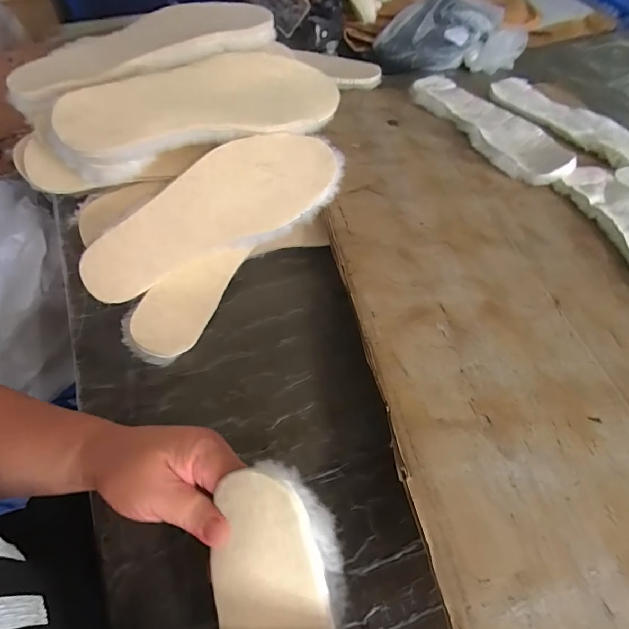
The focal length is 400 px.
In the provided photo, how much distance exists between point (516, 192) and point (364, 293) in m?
0.27

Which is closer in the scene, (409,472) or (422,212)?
(409,472)

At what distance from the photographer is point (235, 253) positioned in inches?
16.43

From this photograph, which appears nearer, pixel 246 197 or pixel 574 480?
pixel 574 480

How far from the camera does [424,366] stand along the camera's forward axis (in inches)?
12.80

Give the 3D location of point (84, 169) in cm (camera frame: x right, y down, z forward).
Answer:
(-21.8, -13.7, 38.1)

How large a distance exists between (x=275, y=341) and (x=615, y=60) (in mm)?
832

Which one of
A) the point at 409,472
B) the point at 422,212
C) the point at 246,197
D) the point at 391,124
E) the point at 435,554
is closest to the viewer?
the point at 435,554

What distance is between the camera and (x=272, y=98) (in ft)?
1.40

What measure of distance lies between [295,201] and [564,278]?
0.928 feet

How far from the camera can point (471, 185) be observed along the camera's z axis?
1.616 ft

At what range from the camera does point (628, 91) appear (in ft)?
2.25

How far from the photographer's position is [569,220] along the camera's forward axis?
460mm

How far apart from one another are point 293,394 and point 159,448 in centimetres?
14.8

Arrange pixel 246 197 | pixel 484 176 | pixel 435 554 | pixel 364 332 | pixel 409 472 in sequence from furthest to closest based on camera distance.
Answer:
pixel 484 176 → pixel 246 197 → pixel 364 332 → pixel 409 472 → pixel 435 554

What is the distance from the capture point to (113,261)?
0.40m

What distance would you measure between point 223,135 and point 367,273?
0.20 metres

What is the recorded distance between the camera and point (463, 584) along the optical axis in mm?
231

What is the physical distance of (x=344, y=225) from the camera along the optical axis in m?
0.43

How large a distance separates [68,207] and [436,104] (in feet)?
1.71

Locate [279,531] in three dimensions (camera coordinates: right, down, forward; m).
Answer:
(-0.020, 0.125, 0.231)

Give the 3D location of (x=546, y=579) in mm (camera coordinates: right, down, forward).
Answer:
(136, 156, 236)

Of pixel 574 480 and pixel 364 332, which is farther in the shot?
pixel 364 332
